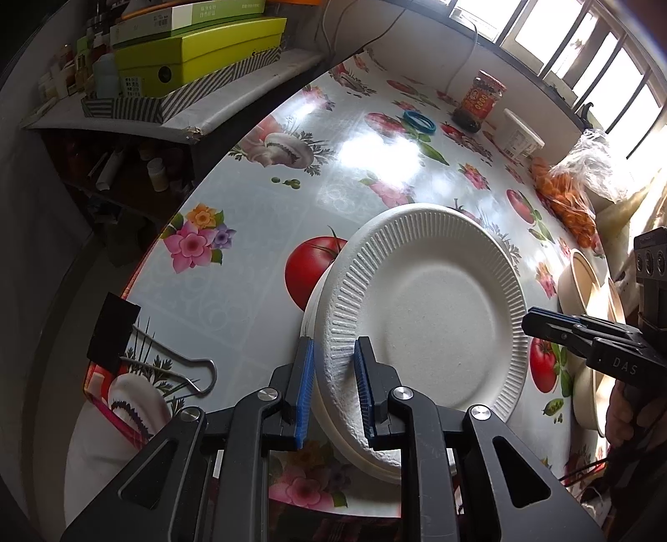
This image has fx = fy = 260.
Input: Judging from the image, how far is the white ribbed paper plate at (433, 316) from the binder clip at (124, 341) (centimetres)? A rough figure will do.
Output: ~20 cm
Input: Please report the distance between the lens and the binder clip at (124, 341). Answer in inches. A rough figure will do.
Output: ~5 in
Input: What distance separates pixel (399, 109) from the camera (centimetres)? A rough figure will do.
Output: ~34 cm
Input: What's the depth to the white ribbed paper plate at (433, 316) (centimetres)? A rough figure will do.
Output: ~15 cm
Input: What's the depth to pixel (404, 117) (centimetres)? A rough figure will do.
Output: ~33 cm
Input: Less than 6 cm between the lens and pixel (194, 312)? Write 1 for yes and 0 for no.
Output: 0
